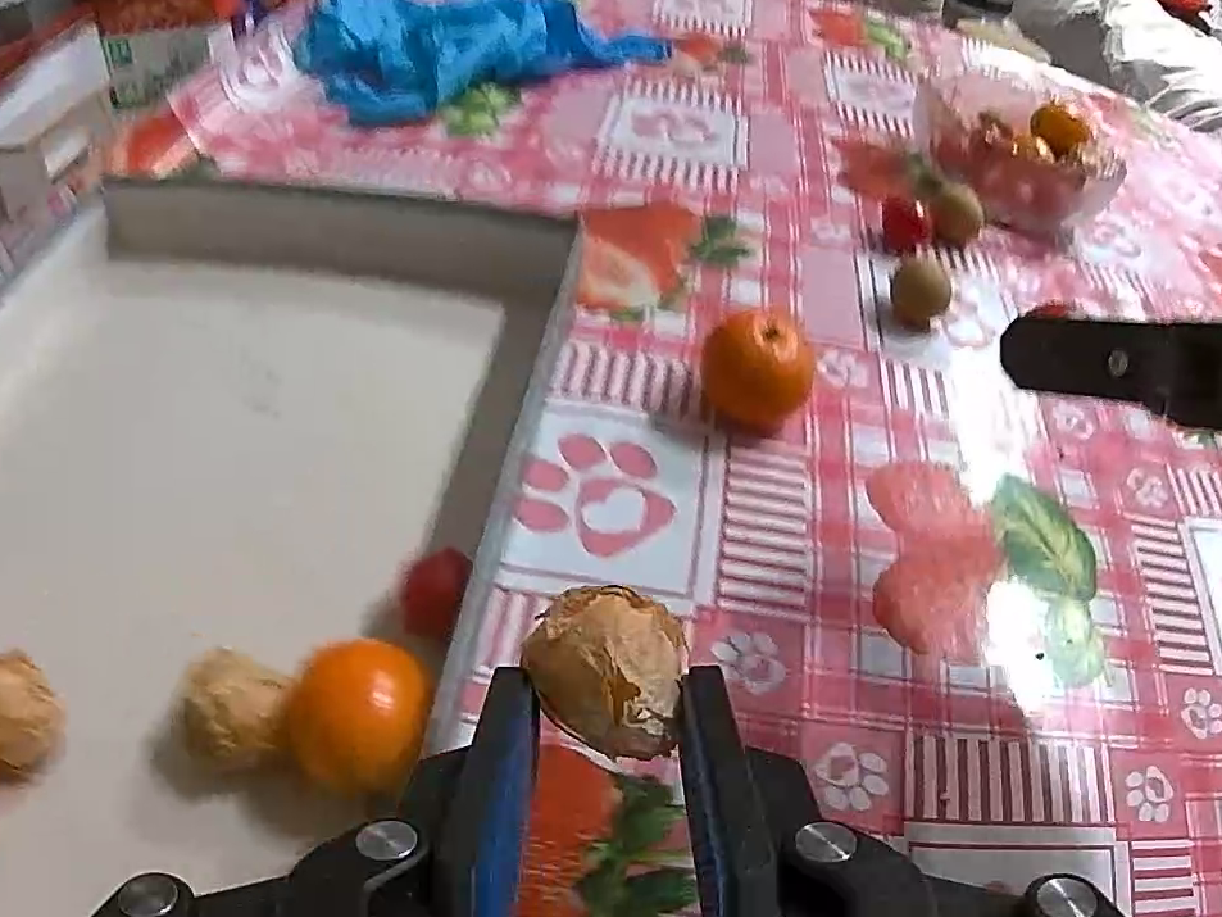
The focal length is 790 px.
the tan wrinkled fruit at (604, 661) span across: 2.4 centimetres
straight-line distance the tray at (205, 429) to the red tomato at (434, 585): 10.6 centimetres
